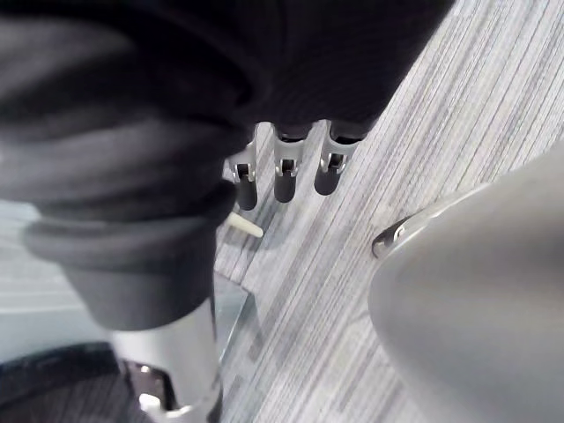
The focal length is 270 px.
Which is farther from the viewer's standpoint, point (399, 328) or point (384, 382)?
point (384, 382)

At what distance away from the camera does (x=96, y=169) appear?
0.04 metres

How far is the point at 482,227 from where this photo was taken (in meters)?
0.10

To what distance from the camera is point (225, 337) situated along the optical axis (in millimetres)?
640

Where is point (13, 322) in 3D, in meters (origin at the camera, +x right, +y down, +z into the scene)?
(-0.255, 0.096, 0.259)

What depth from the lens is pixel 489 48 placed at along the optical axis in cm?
56.1

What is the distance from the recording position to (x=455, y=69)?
0.58 meters

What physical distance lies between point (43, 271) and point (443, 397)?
451mm

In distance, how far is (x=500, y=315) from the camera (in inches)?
3.31

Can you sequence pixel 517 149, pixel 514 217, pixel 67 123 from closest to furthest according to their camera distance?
1. pixel 67 123
2. pixel 514 217
3. pixel 517 149

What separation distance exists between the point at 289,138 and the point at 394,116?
59.1 cm

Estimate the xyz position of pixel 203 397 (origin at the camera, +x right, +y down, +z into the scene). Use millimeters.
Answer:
(-21, 50, 78)

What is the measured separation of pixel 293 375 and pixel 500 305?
2.038 feet

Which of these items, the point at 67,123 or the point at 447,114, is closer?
the point at 67,123

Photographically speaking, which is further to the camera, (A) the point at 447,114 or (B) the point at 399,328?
(A) the point at 447,114

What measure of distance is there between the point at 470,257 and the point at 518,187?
0.04m

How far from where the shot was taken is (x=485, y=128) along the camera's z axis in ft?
1.78

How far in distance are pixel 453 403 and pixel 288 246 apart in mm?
567

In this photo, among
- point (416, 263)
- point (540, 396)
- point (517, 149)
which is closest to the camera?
point (540, 396)

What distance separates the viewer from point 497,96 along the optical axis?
54.3 cm

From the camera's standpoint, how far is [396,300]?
0.14 metres

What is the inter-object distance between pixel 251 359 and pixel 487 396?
647mm

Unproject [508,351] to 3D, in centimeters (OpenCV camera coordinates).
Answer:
(6.9, 3.8, 8.0)
